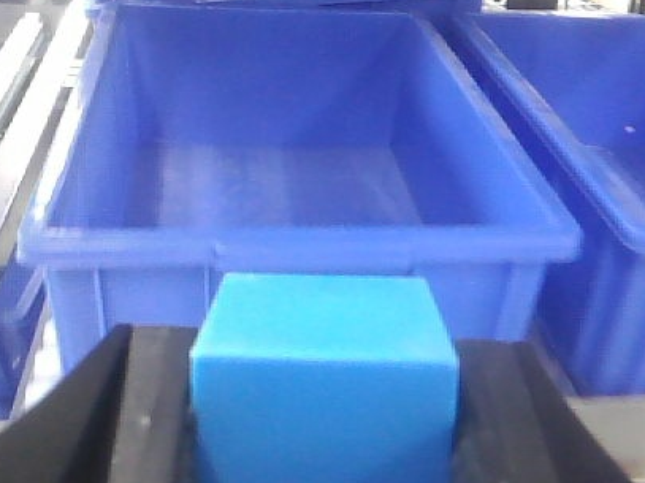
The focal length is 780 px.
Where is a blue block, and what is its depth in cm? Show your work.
Pixel: (324, 399)
Endpoints: (197, 426), (452, 435)
Size in pixels = √((452 - 197)² + (435 - 426)²) = 255 px
Physical size ≈ 3.3 cm
Depth = focal length × physical size / size in pixels = 780 × 3.3 / 255 = 10.1 cm
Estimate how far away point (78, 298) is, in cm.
49.9
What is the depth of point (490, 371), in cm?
10.2
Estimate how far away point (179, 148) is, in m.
0.93
